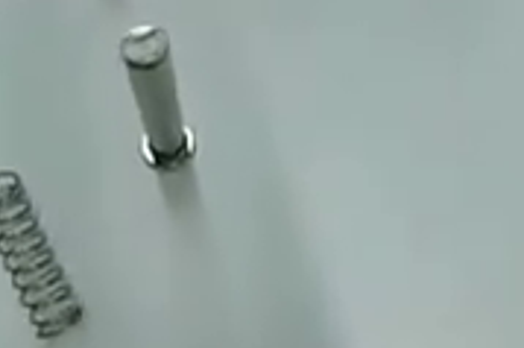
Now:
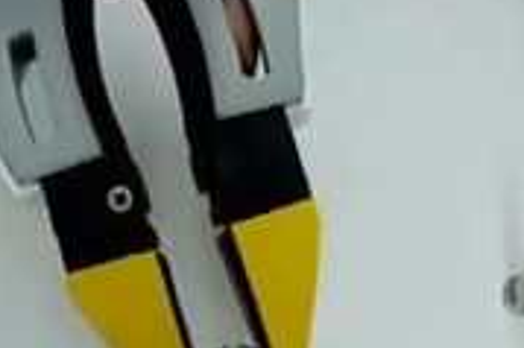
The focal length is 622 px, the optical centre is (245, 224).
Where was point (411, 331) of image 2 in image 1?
[10, 29]
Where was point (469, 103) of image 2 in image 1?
out of view
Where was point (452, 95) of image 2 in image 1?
out of view
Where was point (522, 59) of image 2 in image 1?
out of view
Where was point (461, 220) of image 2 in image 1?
out of view
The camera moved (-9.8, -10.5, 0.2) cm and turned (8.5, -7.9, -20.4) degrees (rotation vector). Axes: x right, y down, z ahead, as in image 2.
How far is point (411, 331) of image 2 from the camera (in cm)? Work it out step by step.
In image 1: (10, 29)
Lens distortion: too large to triangulate
Estimated depth: about 23.5 cm
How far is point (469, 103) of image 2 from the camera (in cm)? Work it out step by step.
In image 1: out of view, so can't triangulate
Estimated depth: about 29.0 cm
